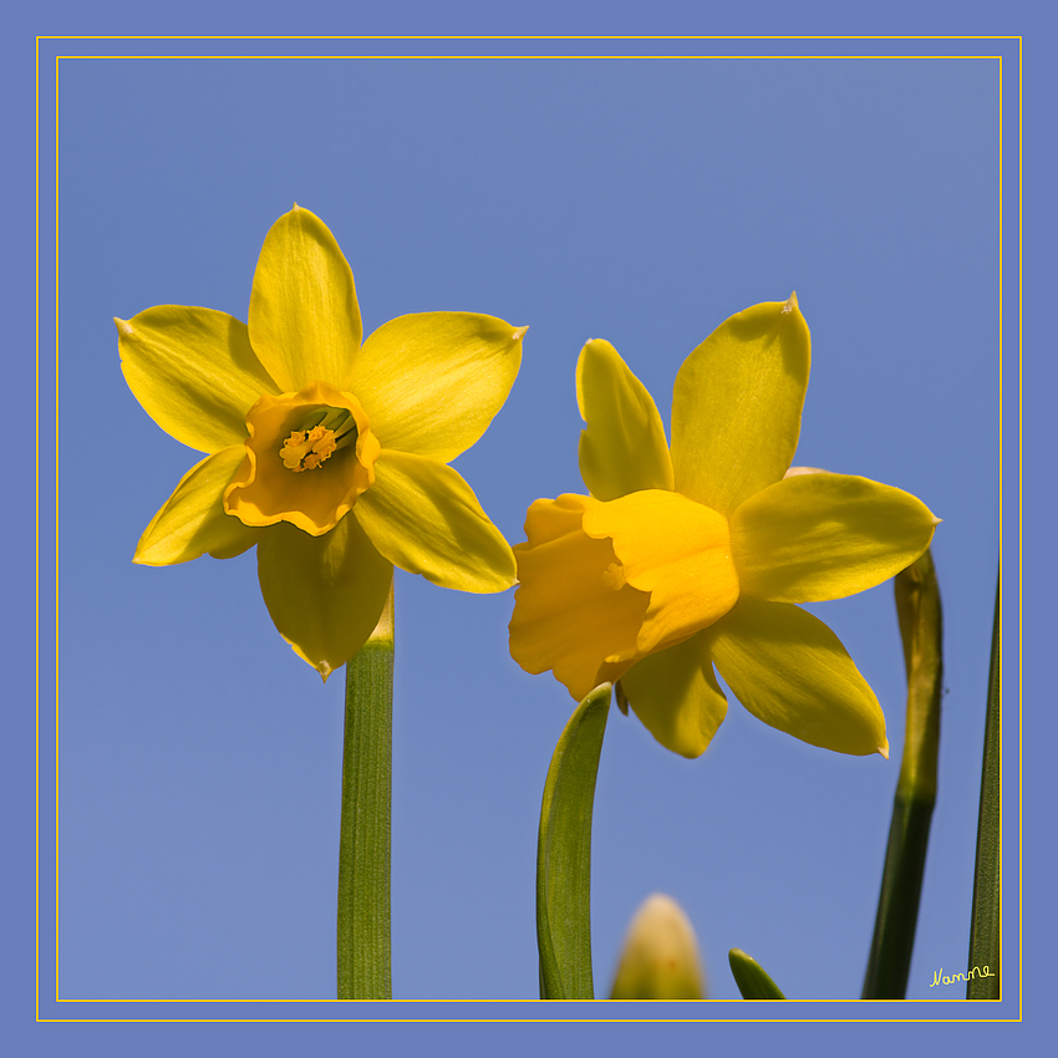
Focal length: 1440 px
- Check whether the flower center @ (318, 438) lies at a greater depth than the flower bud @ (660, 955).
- no
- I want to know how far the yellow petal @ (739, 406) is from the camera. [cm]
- around 19.9 cm
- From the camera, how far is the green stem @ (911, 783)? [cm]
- around 21.5 cm
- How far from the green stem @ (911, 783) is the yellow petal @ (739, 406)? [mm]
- around 64 mm
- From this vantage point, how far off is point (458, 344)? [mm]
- around 194 mm
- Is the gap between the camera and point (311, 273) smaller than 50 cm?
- yes
